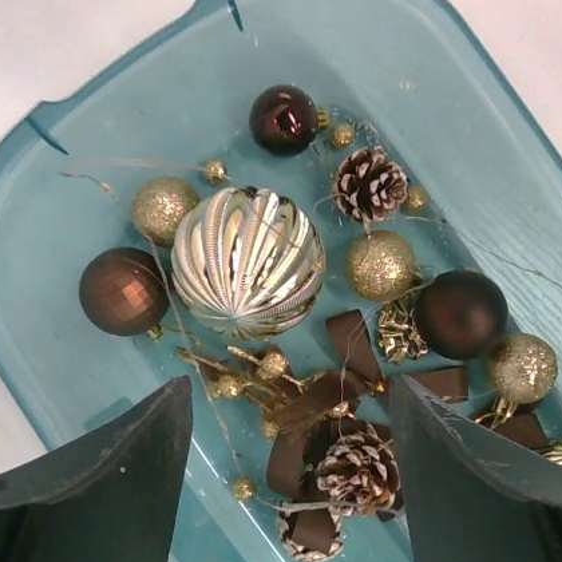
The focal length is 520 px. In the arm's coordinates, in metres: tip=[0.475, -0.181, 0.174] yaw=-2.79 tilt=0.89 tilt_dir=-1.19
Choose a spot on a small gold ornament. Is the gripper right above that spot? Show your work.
Small gold ornament: pixel (245, 487)
Going straight down, the gripper lands at: (305, 359)
Gap right in the picture: about -0.034 m
Gap up in the picture: about -0.074 m
Picture right, in the arm's axes = (cos(yaw), sin(yaw)) = (cos(-2.79), sin(-2.79)) = (-0.939, -0.344)
Picture up, in the arm's axes = (-sin(yaw), cos(yaw)) = (0.344, -0.939)
Move = gap right * picture right + gap up * picture up = -0.034 * (-0.939, -0.344) + (-0.074) * (0.344, -0.939) = (0.006, 0.081) m
New position = tip + move = (0.475, -0.181) + (0.006, 0.081) = (0.481, -0.100) m
Distance to move = sqrt(0.006^2 + 0.081^2) = 0.081 m
Lined up (within 0.02 m)? 0.081 >= 0.02, so no
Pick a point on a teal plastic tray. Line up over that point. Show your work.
Teal plastic tray: pixel (396, 66)
Going straight down, the gripper lands at: (305, 359)
Gap right in the picture: about 0.054 m
Gap up in the picture: about 0.168 m
Picture right, in the arm's axes = (cos(yaw), sin(yaw)) = (cos(-2.79), sin(-2.79)) = (-0.939, -0.344)
Picture up, in the arm's axes = (-sin(yaw), cos(yaw)) = (0.344, -0.939)
Move = gap right * picture right + gap up * picture up = 0.054 * (-0.939, -0.344) + 0.168 * (0.344, -0.939) = (0.007, -0.176) m
New position = tip + move = (0.475, -0.181) + (0.007, -0.176) = (0.482, -0.357) m
Distance to move = sqrt(0.007^2 + (-0.176)^2) = 0.176 m
Lined up before moving (within 0.02 m)? 0.176 >= 0.02, so no
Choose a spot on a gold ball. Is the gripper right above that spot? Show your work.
Gold ball: pixel (382, 264)
Going straight down, the gripper lands at: (305, 359)
Gap right in the picture: about 0.041 m
Gap up in the picture: about 0.050 m
Picture right, in the arm's axes = (cos(yaw), sin(yaw)) = (cos(-2.79), sin(-2.79)) = (-0.939, -0.344)
Picture up, in the arm's axes = (-sin(yaw), cos(yaw)) = (0.344, -0.939)
Move = gap right * picture right + gap up * picture up = 0.041 * (-0.939, -0.344) + 0.050 * (0.344, -0.939) = (-0.021, -0.061) m
New position = tip + move = (0.475, -0.181) + (-0.021, -0.061) = (0.454, -0.242) m
Distance to move = sqrt((-0.021)^2 + (-0.061)^2) = 0.065 m
Lined up (within 0.02 m)? 0.065 >= 0.02, so no
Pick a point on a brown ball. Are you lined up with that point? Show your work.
Brown ball: pixel (121, 291)
Going straight down, the gripper lands at: (305, 359)
Gap right in the picture: about -0.092 m
Gap up in the picture: about 0.037 m
Picture right, in the arm's axes = (cos(yaw), sin(yaw)) = (cos(-2.79), sin(-2.79)) = (-0.939, -0.344)
Picture up, in the arm's axes = (-sin(yaw), cos(yaw)) = (0.344, -0.939)
Move = gap right * picture right + gap up * picture up = -0.092 * (-0.939, -0.344) + 0.037 * (0.344, -0.939) = (0.099, -0.003) m
New position = tip + move = (0.475, -0.181) + (0.099, -0.003) = (0.574, -0.184) m
Distance to move = sqrt(0.099^2 + (-0.003)^2) = 0.099 m
Lined up (within 0.02 m)? 0.099 >= 0.02, so no
